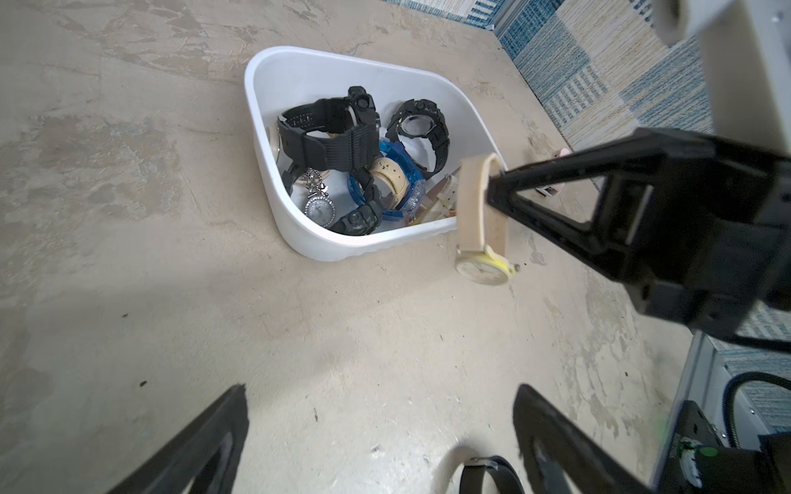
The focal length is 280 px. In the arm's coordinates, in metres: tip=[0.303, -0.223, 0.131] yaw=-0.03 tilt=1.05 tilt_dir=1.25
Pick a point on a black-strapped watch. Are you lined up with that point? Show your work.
Black-strapped watch: at (418, 119)
Spot straight below the gripper: (307, 400)
Error right in the picture ≈ 0.080 m
Error up in the picture ≈ 0.256 m
Picture right, in the arm's axes = (cos(yaw), sin(yaw)) = (cos(-0.03), sin(-0.03)) = (1.000, -0.030)
Picture up, in the arm's axes = (-sin(yaw), cos(yaw)) = (0.030, 1.000)
Move = error right × picture right + error up × picture up = 0.080 × (1.000, -0.030) + 0.256 × (0.030, 1.000) = (0.088, 0.254) m
New position = tip + move = (0.303, -0.223) + (0.088, 0.254) = (0.391, 0.031) m
Length of the move = √(0.088² + 0.254²) = 0.269 m
Lined up (within 0.02 m)? 0.269 ≥ 0.02, so no
